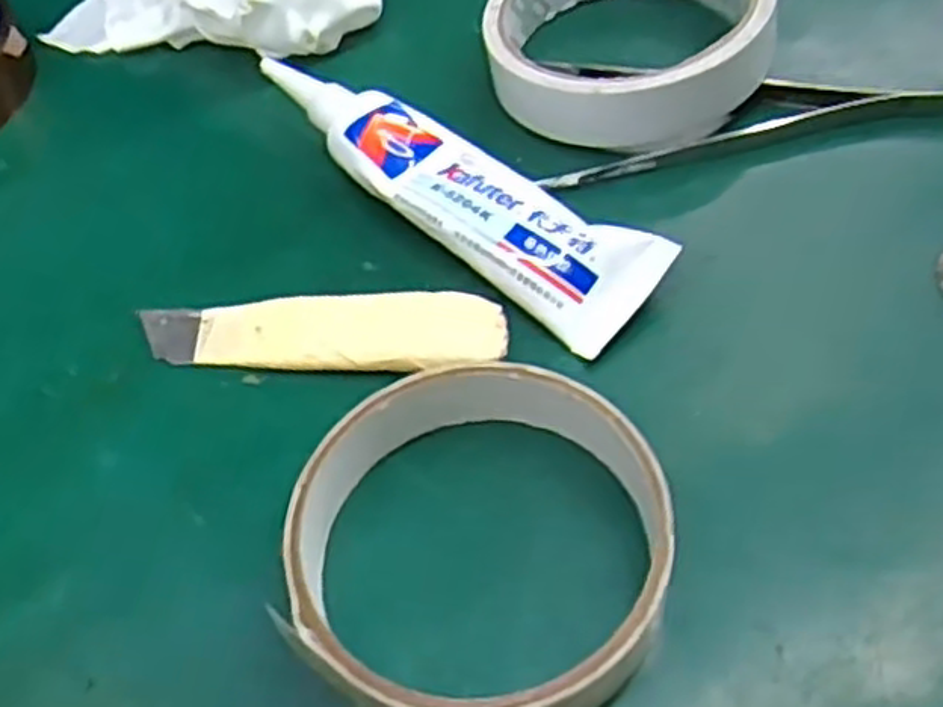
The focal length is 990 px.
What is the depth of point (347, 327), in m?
0.266
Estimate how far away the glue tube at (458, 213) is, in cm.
28.8
